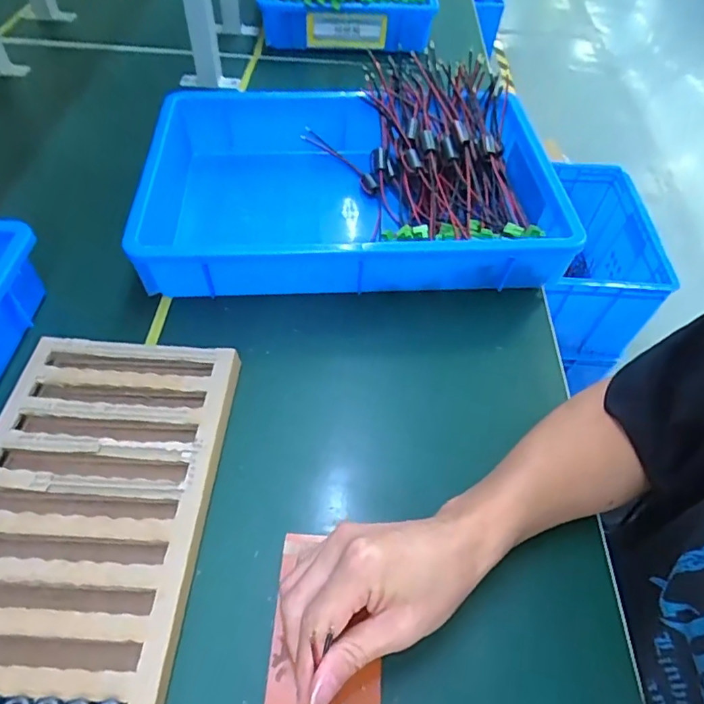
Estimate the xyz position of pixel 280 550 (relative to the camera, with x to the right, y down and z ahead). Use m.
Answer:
(-0.053, 0.148, 0.386)

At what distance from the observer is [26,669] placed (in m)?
0.313

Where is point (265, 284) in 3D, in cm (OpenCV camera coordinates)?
(-8.5, -6.6, 50.7)

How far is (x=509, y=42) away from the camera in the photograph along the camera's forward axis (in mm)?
1821

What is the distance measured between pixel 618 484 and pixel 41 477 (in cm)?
42.3

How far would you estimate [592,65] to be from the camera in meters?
1.833

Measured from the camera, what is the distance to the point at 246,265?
0.478 m

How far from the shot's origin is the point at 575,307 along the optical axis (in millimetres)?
985

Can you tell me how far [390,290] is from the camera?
0.533 meters

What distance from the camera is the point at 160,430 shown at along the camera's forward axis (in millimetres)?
424

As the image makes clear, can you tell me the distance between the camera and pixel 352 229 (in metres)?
0.604

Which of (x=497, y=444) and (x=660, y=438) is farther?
(x=497, y=444)

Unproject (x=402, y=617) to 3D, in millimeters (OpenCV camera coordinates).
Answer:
(29, 152, 297)

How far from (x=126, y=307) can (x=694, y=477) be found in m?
0.607

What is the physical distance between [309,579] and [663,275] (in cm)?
91.0

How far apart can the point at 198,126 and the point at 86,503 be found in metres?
0.436

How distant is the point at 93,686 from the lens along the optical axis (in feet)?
1.011

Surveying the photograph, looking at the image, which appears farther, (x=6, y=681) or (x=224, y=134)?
(x=224, y=134)

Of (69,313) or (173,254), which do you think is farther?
(69,313)

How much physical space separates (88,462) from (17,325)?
15.5cm

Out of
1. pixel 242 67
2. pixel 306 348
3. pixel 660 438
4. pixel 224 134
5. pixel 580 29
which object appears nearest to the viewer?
pixel 660 438

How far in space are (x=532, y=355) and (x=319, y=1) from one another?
1.853ft

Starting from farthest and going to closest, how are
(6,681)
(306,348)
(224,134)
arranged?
(224,134)
(306,348)
(6,681)
